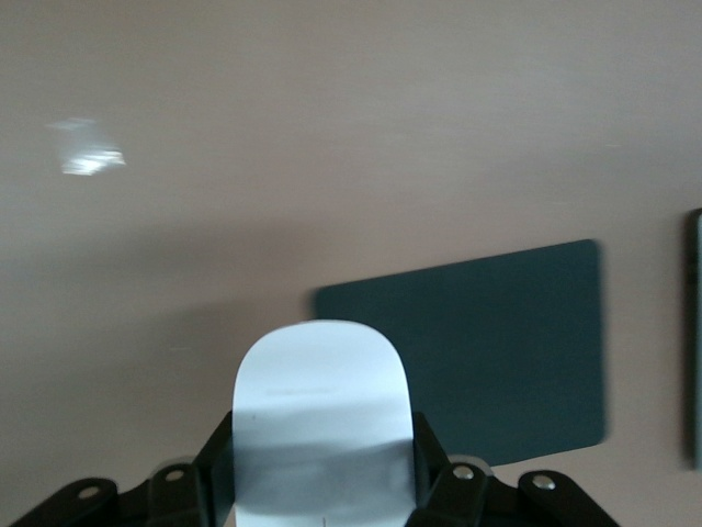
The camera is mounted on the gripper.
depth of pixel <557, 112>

27.3 centimeters

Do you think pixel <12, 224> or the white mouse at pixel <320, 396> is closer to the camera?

the white mouse at pixel <320, 396>

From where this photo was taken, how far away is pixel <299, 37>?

25.0 centimeters

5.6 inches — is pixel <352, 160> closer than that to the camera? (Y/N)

N

